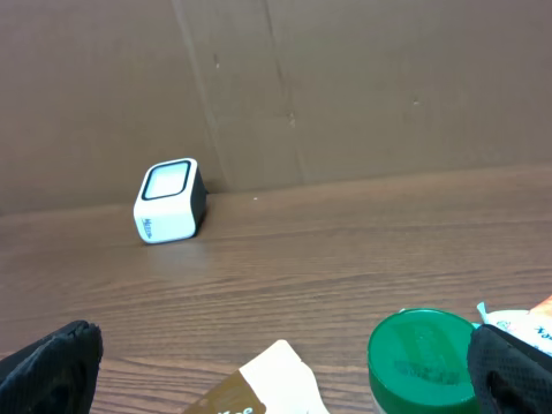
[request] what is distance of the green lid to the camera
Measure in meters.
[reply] About 0.207m.
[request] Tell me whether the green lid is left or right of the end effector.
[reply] Right.
